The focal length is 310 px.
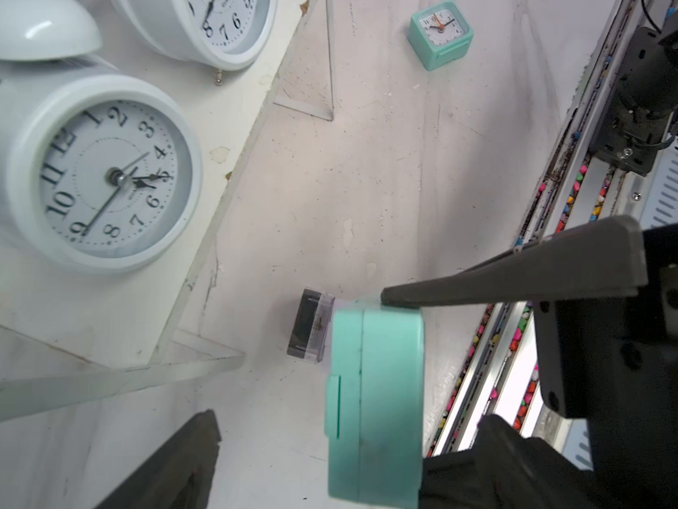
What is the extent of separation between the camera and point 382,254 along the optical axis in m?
0.349

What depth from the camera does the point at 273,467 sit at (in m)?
0.302

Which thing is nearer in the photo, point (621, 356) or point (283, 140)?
point (621, 356)

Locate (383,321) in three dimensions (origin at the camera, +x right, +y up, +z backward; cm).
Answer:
(1.5, -2.0, -10.1)

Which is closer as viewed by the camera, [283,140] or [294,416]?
[294,416]

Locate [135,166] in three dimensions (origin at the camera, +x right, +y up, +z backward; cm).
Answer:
(-9.4, 3.8, -15.1)

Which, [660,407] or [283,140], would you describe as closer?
[660,407]

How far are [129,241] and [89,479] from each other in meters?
0.283

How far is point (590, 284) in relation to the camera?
0.295ft

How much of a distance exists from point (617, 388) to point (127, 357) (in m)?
0.219

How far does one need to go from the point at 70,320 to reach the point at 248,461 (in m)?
0.207

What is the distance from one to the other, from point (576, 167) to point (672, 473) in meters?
0.379

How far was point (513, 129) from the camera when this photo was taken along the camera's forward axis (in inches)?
15.09

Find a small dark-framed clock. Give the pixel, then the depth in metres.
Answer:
(311, 327), 0.277 metres

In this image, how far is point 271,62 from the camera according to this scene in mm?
215

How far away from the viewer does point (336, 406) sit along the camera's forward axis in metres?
0.103

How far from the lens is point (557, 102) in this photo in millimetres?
391

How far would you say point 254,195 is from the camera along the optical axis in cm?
37.1

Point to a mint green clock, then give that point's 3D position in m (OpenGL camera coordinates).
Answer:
(376, 404), at (0.012, -0.044, -0.099)
